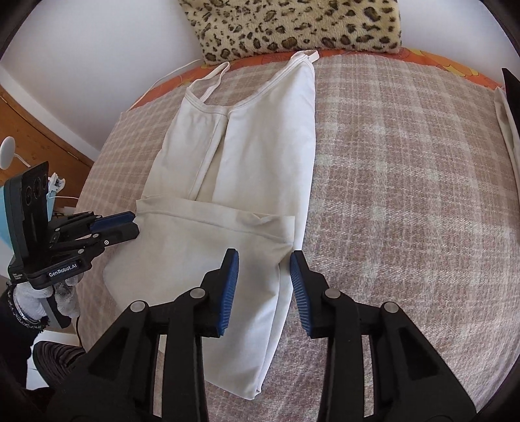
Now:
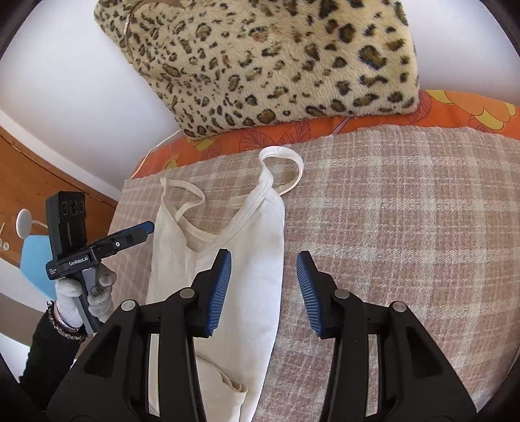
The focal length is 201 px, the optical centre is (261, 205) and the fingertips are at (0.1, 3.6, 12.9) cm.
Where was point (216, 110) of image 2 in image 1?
[246, 35]
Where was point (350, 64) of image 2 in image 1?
[357, 15]
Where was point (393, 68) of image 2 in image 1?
[384, 22]
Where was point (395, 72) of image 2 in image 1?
[385, 25]
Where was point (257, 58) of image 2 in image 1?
[294, 3]
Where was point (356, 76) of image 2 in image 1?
[360, 22]
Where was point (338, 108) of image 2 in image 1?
[345, 41]
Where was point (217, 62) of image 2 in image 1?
[261, 0]
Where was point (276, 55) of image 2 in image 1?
[307, 3]
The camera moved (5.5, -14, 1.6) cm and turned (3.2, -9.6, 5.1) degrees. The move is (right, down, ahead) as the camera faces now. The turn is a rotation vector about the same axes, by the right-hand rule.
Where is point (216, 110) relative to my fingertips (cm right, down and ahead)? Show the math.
In image 1: (246, 35)
Lens distortion: too large to triangulate
Estimated depth: about 25.0 cm
Right of the camera: about -6.2 cm
Down from the camera: about -13.1 cm
From the fingertips = (right, down, depth) - fingertips = (-6.2, -13.1, 25.0) - (0.1, 3.6, 12.9) = (-6.3, -16.7, 12.1) cm
If I closed now, would that point be between the fingertips? no
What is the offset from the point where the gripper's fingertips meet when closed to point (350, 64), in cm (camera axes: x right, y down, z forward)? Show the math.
In image 1: (357, 15)
Lens distortion: too large to triangulate
Estimated depth: about 13.0 cm
Right of the camera: about 7.7 cm
Down from the camera: about -12.2 cm
From the fingertips = (right, down, depth) - fingertips = (7.7, -12.2, 13.0) - (0.1, 3.6, 12.9) = (7.6, -15.8, 0.1) cm
If I closed now, would that point be between the fingertips? no
